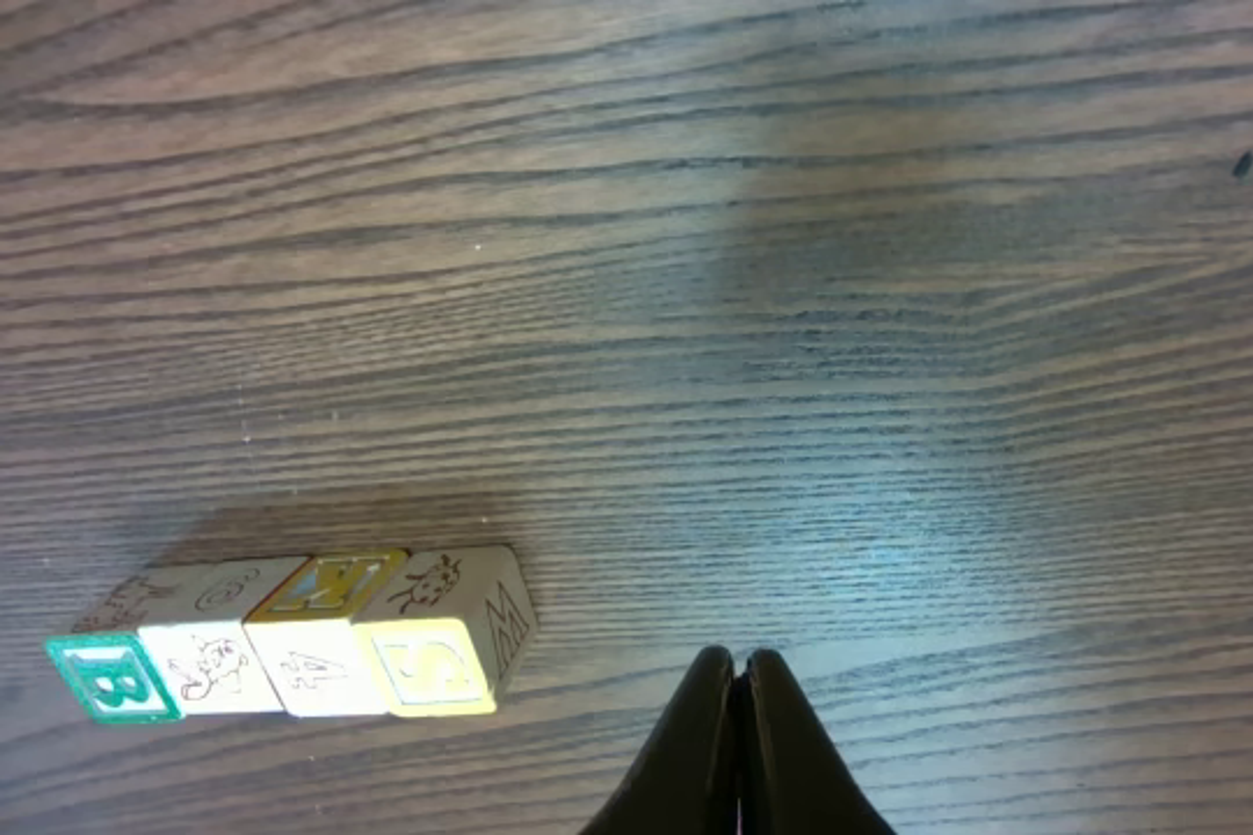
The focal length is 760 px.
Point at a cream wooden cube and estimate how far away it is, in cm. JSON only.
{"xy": [446, 627], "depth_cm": 17.5}
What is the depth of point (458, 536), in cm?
20.1
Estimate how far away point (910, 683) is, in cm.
20.3
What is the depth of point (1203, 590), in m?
0.181
